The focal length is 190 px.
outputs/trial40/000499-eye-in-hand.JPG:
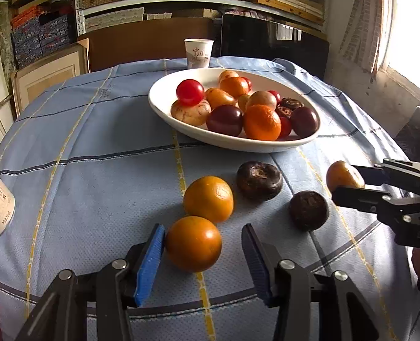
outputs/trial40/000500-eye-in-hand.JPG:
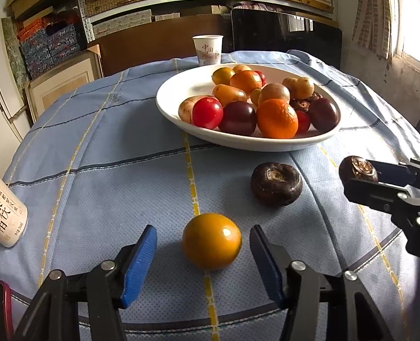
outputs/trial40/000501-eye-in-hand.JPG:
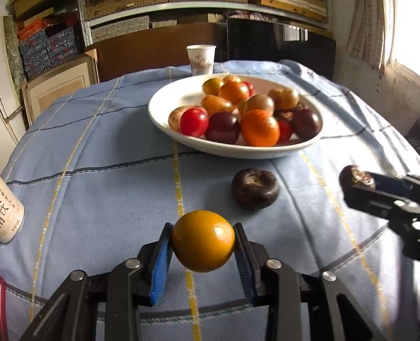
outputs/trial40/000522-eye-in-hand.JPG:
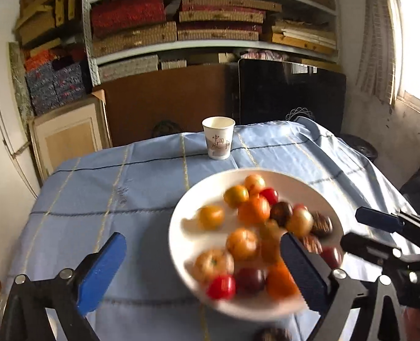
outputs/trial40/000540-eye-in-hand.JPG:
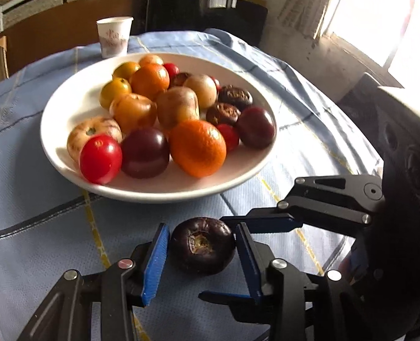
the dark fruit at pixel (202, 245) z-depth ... 0.110m
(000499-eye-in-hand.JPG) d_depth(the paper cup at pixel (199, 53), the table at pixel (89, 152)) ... 0.192m
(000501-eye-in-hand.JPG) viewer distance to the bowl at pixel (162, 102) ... 0.263m
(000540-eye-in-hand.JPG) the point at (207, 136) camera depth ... 0.127m
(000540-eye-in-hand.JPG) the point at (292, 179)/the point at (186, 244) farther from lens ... the point at (292, 179)
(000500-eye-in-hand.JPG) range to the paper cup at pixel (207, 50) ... 0.371m
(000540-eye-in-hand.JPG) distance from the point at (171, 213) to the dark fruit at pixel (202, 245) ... 0.041m
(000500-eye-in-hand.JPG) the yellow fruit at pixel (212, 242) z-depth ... 0.099m
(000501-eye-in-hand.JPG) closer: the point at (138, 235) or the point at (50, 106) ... the point at (138, 235)
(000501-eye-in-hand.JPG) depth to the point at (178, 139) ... 0.187m
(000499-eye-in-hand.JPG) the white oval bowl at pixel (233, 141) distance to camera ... 0.172m
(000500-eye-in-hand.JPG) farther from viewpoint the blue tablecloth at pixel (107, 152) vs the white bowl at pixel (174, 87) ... the white bowl
